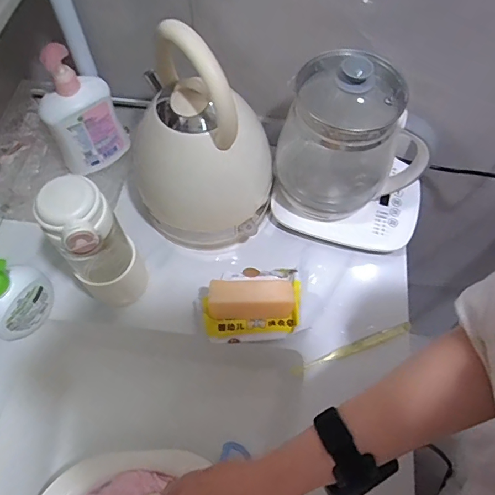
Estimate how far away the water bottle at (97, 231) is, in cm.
50.5
